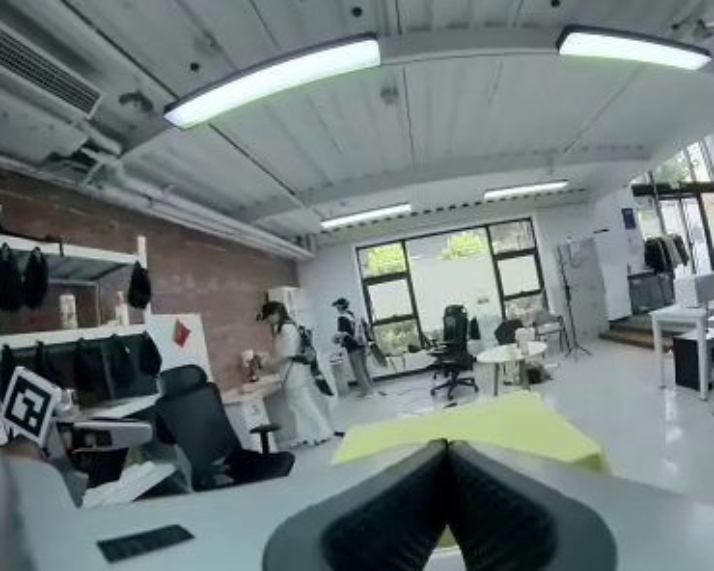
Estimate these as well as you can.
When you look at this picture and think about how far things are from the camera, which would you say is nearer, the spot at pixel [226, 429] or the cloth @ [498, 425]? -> The cloth @ [498, 425]
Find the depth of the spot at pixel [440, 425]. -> 1.34 m
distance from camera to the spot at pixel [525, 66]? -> 2.30 m
